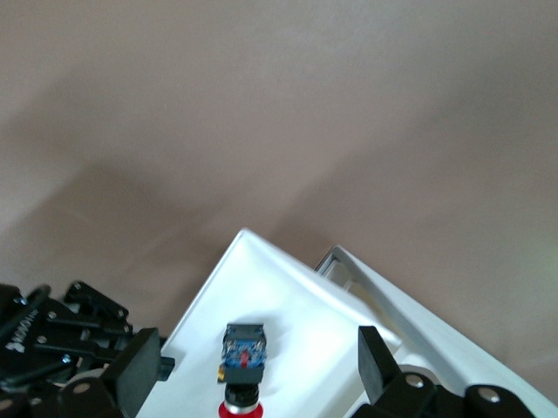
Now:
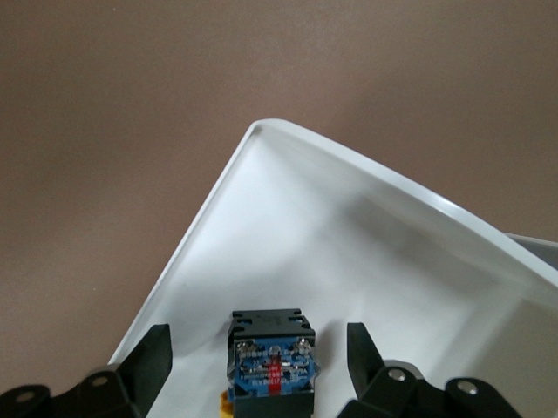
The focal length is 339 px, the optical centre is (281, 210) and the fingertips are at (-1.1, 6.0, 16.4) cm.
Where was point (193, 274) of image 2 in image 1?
[207, 305]
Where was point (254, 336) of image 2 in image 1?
[235, 339]
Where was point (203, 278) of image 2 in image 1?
[212, 307]
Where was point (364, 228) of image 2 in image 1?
[292, 289]
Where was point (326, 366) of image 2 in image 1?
[272, 356]
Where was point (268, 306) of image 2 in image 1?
[246, 321]
